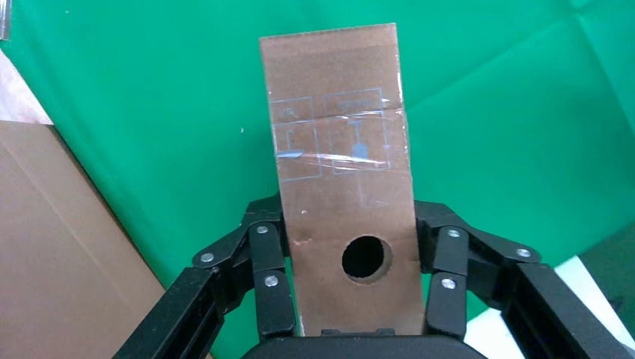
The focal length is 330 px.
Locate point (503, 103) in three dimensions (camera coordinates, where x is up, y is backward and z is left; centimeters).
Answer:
(9.2, -37.1, -21.2)

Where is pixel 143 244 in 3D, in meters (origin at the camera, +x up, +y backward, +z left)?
(-0.067, -0.357, 0.193)

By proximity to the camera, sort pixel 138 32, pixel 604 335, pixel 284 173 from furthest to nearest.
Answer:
pixel 138 32 > pixel 284 173 > pixel 604 335

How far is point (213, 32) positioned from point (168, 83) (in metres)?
0.069

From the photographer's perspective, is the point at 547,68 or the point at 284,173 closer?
the point at 284,173

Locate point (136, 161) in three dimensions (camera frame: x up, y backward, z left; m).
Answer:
(0.023, -0.340, 0.191)

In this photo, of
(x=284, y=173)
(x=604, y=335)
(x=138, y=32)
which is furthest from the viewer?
(x=138, y=32)

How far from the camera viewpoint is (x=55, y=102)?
1.057 ft

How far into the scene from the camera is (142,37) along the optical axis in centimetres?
32.1

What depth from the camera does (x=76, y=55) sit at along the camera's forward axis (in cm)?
31.7

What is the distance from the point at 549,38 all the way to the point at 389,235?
37.4 centimetres

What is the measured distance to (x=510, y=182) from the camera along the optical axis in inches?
15.29

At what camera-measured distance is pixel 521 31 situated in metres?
0.360

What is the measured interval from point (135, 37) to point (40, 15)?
0.087m

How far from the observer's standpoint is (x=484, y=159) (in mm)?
380

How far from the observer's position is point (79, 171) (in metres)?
0.334

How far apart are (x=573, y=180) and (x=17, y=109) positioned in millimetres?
621

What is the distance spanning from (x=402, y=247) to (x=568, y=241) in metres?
0.397

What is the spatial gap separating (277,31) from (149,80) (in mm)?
140

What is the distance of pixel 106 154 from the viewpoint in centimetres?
33.6

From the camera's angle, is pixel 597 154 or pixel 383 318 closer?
pixel 383 318

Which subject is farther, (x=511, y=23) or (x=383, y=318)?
(x=511, y=23)

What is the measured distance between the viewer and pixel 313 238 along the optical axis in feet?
0.442
